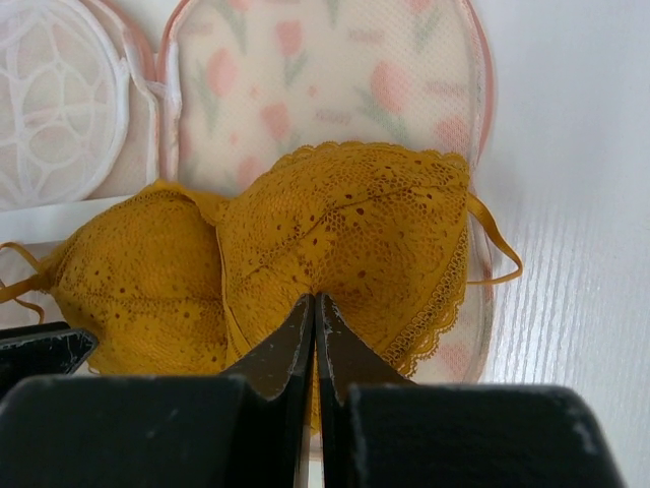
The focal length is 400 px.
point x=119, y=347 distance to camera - 219 mm
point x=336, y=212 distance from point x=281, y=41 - 145 mm
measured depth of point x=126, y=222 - 223 mm
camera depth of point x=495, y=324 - 215 mm
